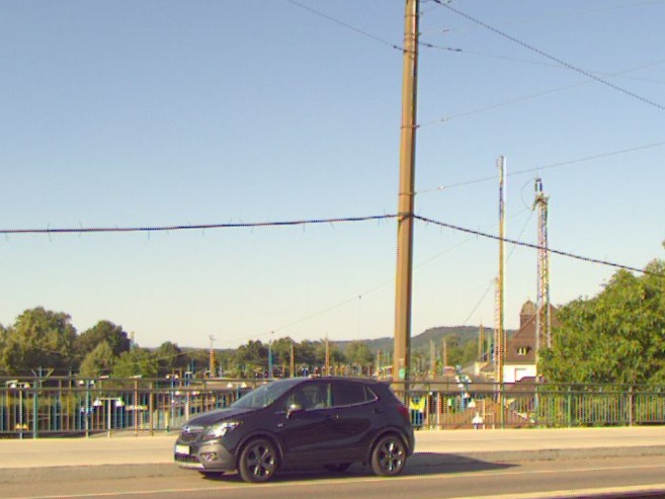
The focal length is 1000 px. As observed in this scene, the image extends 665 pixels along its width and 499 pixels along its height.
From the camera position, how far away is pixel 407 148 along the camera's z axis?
26.5m

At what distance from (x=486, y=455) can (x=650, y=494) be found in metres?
8.95

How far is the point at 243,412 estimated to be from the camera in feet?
50.6

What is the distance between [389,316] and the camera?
26041 millimetres

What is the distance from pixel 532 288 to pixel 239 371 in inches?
1255

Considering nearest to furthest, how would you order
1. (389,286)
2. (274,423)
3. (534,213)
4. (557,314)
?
(274,423), (389,286), (557,314), (534,213)

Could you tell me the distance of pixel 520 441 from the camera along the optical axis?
2132 cm

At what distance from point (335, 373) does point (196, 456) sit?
2843mm

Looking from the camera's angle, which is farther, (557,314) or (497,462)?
(557,314)

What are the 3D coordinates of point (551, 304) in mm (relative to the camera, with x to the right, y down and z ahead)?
(8962, 2237, 41755)

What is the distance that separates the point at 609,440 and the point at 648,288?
17849mm

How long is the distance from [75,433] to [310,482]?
692cm

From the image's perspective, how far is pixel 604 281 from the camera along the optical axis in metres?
41.2

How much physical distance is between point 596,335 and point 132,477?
26477mm

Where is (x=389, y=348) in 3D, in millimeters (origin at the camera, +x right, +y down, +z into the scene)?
(1456, 2504, 25976)

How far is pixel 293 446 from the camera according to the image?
15.7 metres

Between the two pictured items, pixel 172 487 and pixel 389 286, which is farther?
pixel 389 286

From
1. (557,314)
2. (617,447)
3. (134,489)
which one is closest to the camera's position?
(134,489)

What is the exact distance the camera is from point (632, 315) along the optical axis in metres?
37.9

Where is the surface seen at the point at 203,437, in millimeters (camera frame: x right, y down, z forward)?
(-1987, 2774, 15059)

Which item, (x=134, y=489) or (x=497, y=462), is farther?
(x=497, y=462)

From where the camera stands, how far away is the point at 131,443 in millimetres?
17751

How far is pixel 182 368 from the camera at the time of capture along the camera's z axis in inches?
862
